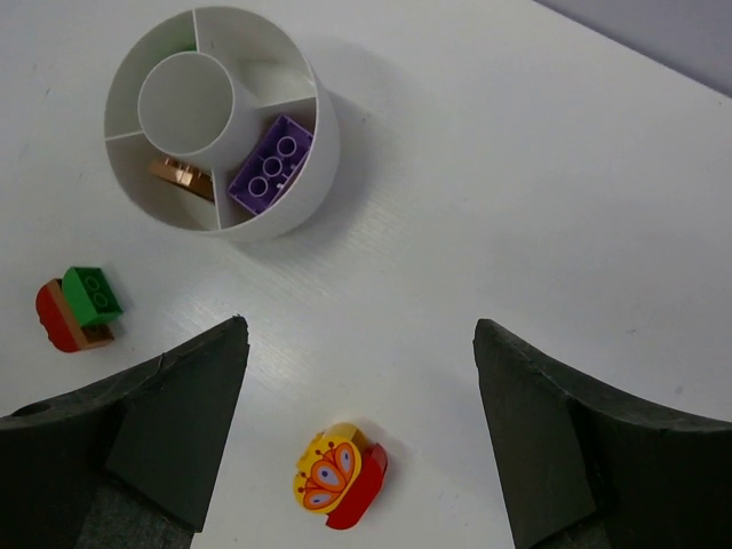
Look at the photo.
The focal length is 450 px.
- What distance is the purple lego at pixel (270, 168) from the robot's fingertips (centimeters)? Number only.
= 18.5
